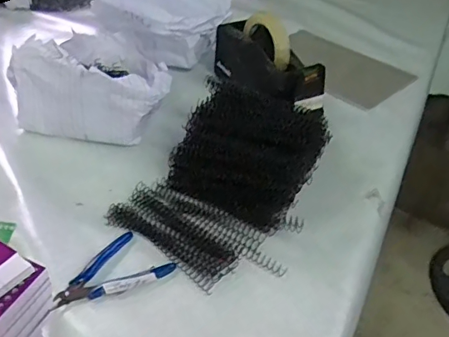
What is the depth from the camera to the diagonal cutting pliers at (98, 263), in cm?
47.6
